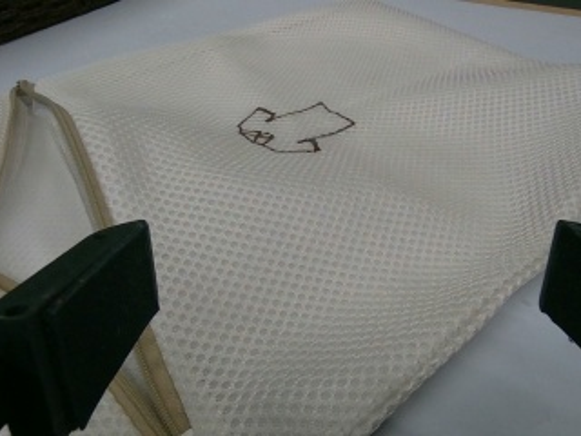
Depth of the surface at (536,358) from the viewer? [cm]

13.8 cm

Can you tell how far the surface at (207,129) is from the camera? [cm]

22.8 cm

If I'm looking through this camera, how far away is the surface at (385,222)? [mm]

177 mm

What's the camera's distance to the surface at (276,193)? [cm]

18.5 cm

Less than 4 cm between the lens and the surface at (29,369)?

no

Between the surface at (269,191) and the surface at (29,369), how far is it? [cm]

13.6 cm

